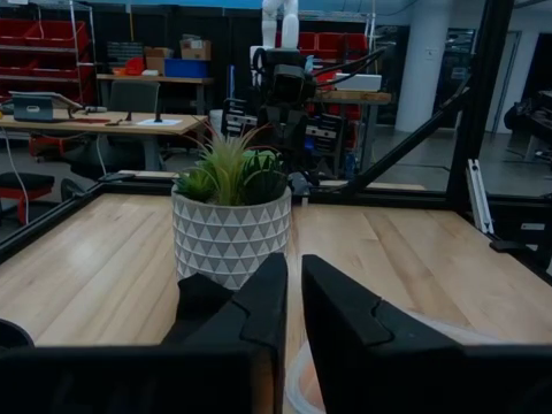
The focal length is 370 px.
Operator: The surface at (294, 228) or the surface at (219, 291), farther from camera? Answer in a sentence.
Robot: Of the surface at (294, 228) and the surface at (219, 291), the one sitting further away is the surface at (294, 228).
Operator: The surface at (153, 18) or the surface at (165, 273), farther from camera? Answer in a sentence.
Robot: Of the surface at (153, 18) and the surface at (165, 273), the one sitting further away is the surface at (153, 18).
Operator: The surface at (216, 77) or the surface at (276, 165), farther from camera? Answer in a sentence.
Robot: Of the surface at (216, 77) and the surface at (276, 165), the one sitting further away is the surface at (216, 77).
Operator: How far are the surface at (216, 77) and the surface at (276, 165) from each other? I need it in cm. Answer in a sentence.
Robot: The estimated distance from the surface at (276, 165) to the surface at (216, 77) is 569.8 centimeters.
